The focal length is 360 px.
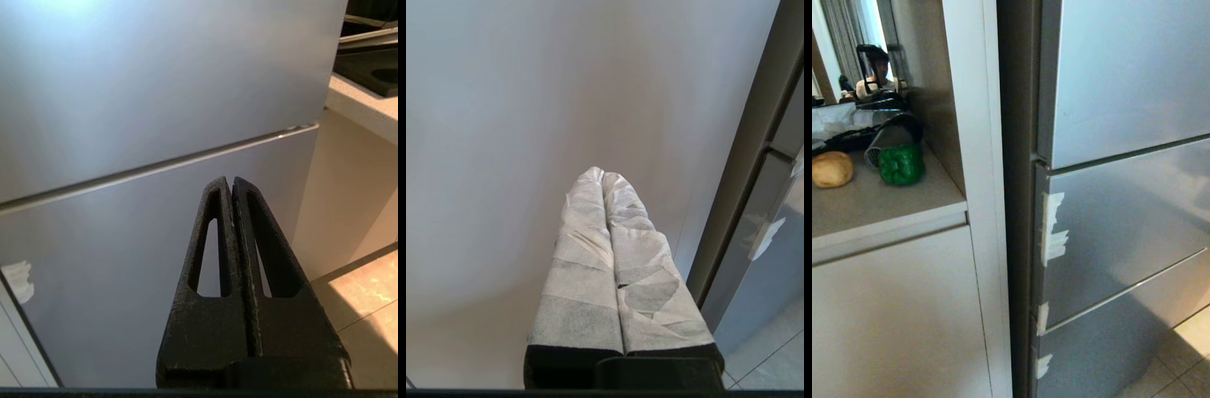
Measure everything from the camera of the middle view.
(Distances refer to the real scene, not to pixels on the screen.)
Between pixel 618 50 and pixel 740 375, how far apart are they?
1094 mm

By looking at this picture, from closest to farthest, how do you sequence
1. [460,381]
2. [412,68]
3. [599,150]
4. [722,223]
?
[412,68] < [599,150] < [460,381] < [722,223]

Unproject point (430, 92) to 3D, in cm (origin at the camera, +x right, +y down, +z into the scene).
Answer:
(-12.4, -7.6, 24.5)

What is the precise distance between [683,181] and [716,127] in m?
0.087

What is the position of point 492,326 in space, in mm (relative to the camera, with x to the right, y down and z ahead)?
(-151, 172, 466)

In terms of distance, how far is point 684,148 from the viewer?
480 millimetres

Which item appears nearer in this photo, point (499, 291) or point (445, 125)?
point (445, 125)

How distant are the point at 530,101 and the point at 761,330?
46.46 inches

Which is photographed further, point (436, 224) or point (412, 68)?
point (436, 224)

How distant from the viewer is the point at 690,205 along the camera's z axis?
58.8 centimetres

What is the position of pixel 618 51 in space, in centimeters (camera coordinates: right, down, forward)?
(1.2, -13.2, 32.5)

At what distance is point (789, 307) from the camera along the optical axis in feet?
4.072

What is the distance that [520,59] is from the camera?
271 mm

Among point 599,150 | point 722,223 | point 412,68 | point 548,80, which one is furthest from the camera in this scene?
point 722,223

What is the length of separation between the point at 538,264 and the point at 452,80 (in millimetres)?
257

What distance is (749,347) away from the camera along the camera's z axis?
3.815 feet

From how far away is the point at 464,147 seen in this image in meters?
0.287

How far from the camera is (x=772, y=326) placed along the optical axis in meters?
1.219

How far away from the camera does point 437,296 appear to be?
1.219ft

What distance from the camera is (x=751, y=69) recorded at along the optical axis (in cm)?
47.2

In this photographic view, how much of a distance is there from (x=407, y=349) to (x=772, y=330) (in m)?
1.151

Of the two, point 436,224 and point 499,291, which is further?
point 499,291

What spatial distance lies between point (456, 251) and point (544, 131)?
15.0cm
